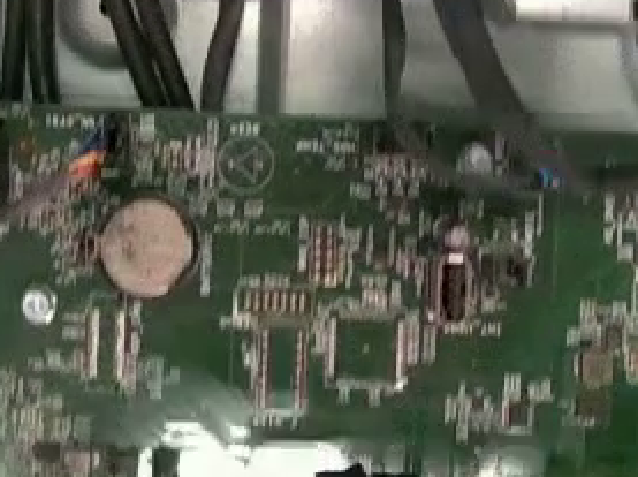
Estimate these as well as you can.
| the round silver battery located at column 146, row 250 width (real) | 2.2 centimeters. |
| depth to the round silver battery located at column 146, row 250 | 19.8 centimeters. |
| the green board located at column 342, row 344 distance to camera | 20.5 centimeters. |
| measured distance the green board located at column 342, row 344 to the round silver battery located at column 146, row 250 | 4.8 centimeters. |
